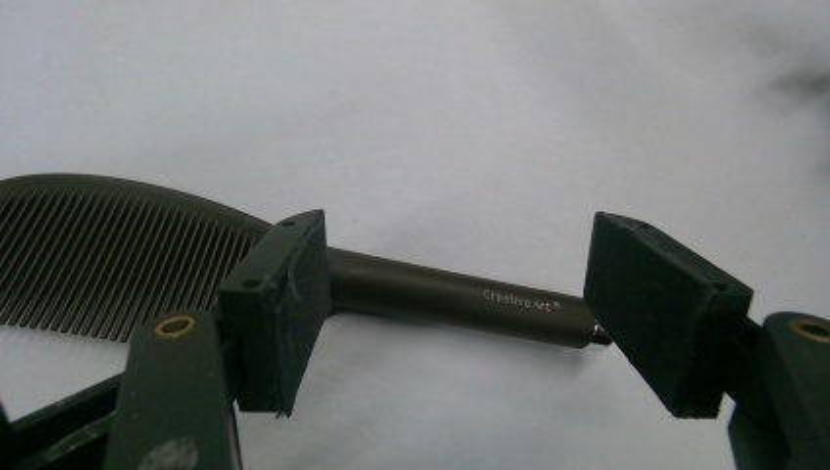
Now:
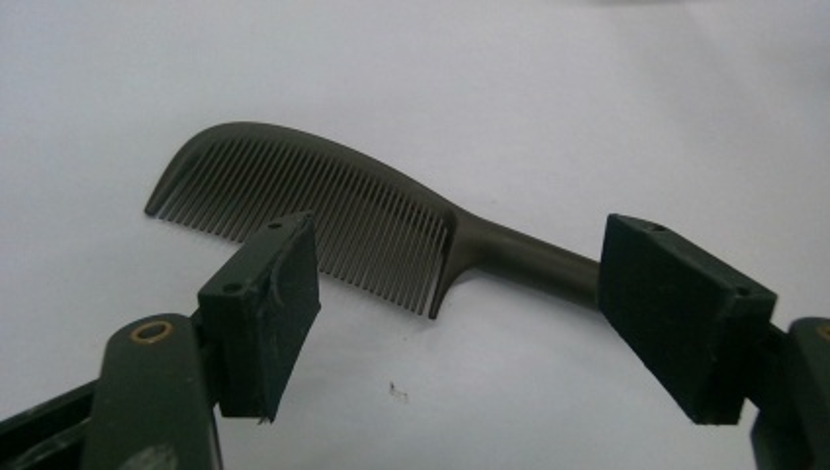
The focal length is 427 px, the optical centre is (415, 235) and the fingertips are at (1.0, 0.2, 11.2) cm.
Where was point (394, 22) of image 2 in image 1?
[238, 29]
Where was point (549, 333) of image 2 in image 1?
[428, 361]
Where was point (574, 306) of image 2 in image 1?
[459, 330]
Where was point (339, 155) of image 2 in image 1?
[160, 200]
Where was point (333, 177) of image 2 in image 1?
[155, 227]
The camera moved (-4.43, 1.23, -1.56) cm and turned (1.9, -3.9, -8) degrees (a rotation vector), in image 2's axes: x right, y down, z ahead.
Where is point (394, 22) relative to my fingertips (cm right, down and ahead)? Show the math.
Same point in image 1: (238, 29)
Lens distortion: small
Without the rotation = (238, 29) rotated by (-1.9, 3.9, 8) degrees = (301, 31)
Shift in x = 301 - 394 = -93 px
Pixels from centre = 301 - 415 = -114 px
Depth = (focal length * move right - pixels from centre * move ahead) / shift = (427 * (-4.43) - (-114) * (-1.56)) / (-93) = (-1891.61 - 177.84) / (-93) = -2069.45 / (-93) = 22.3 cm
Right of the camera = (x - centre x) * depth / focal length = (394 - 415) * 22.3 / 427 = -1.1 cm
Down from the camera = (y - centre y) * depth / focal length = (22 - 235) * 22.3 / 427 = -11.1 cm
Offset = (right, down, depth) - fingertips = (-1.1, -11.1, 22.3) - (1.0, 0.2, 11.2) = (-2.1, -11.3, 11.1) cm
Between the fingers? no
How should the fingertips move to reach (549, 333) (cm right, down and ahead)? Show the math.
Same point in image 1: (428, 361)
Lens distortion: small
Without the rotation = (428, 361) rotated by (-1.9, 3.9, 8) degrees = (438, 380)
Shift in x = 438 - 549 = -111 px
Pixels from centre = 438 - 415 = 23 px
Depth = (focal length * move right - pixels from centre * move ahead) / shift = (427 * (-4.43) - 23 * (-1.56)) / (-111) = (-1891.61 - (-35.88)) / (-111) = -1855.73 / (-111) = 16.7 cm
Right of the camera = (x - centre x) * depth / focal length = (549 - 415) * 16.7 / 427 = 5.2 cm
Down from the camera = (y - centre y) * depth / focal length = (333 - 235) * 16.7 / 427 = 3.8 cm
Offset = (right, down, depth) - fingertips = (5.2, 3.8, 16.7) - (1.0, 0.2, 11.2) = (4.2, 3.6, 5.5) cm
Between the fingers? no
